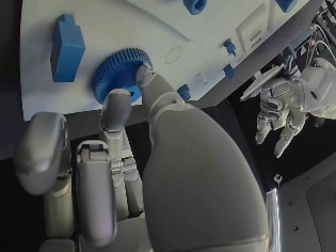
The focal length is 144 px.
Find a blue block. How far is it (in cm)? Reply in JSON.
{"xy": [65, 48], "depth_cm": 5.4}
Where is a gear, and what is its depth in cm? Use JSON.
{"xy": [117, 75], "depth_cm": 11.2}
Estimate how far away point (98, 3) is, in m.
0.07
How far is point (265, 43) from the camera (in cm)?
25.8
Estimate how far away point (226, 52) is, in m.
0.21
